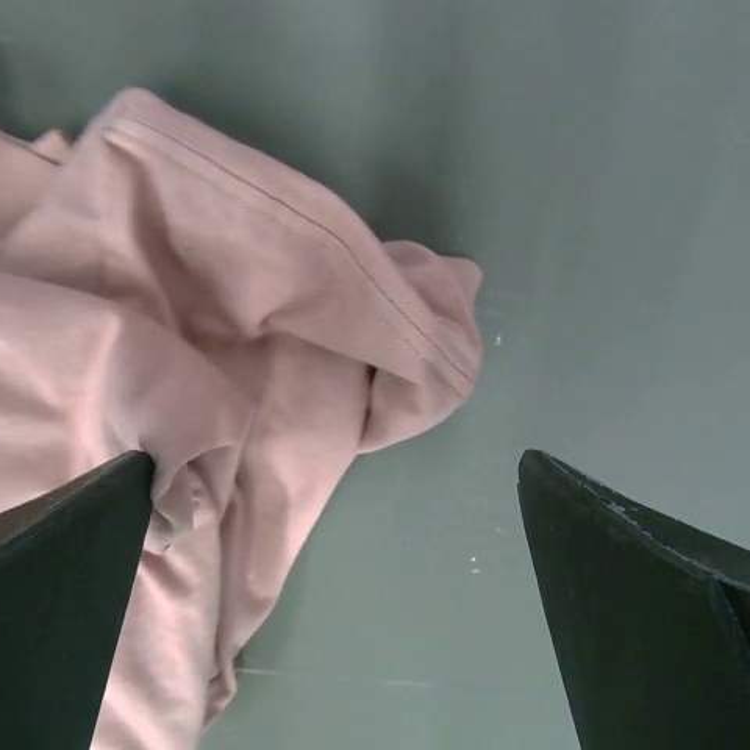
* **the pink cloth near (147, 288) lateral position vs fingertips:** left: 2 inches
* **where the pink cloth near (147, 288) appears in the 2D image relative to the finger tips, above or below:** above
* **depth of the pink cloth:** 6 inches
